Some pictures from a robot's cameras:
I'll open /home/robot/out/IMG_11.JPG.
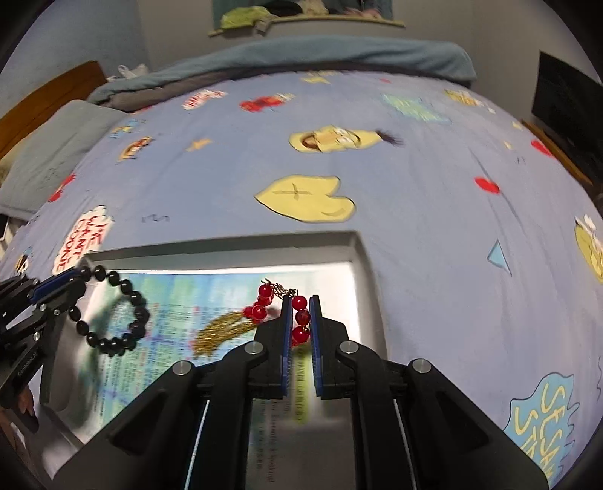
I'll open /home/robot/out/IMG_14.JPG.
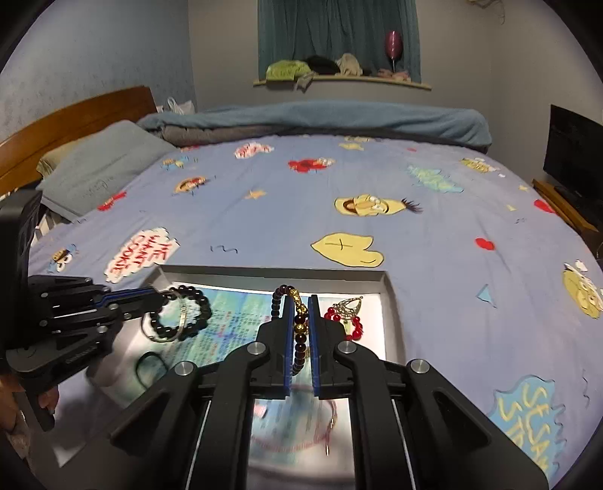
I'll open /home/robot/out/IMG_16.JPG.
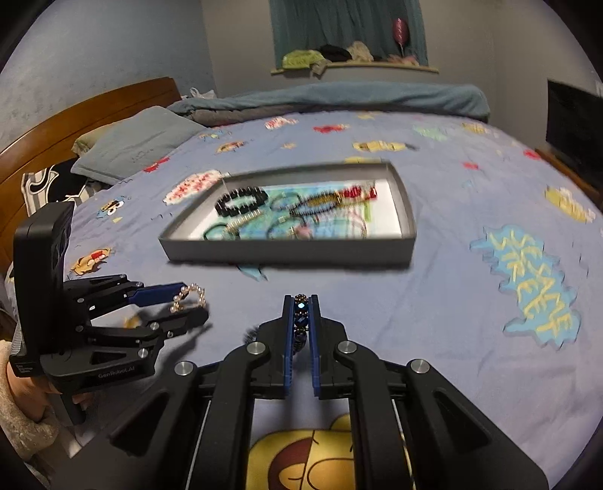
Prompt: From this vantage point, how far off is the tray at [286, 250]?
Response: 21.6 cm.

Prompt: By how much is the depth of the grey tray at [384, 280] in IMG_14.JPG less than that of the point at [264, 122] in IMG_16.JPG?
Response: 71.9 cm.

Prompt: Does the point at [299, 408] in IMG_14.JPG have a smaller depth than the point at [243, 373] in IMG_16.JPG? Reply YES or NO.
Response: NO.

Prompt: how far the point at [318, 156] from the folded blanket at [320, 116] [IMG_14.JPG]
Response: 37.6 cm.

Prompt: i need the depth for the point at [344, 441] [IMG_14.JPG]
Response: 12.7 cm.

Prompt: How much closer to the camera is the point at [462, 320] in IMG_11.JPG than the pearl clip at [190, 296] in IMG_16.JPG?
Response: 8.6 cm.

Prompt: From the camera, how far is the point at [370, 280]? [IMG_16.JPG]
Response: 19.5 cm.

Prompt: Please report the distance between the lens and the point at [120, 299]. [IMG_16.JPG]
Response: 15.8 cm.

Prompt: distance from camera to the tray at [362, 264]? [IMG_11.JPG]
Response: 14.2 cm.

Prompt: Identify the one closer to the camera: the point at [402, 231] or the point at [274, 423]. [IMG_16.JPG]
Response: The point at [274, 423].

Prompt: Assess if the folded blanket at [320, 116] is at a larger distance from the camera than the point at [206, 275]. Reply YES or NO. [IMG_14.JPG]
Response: YES.

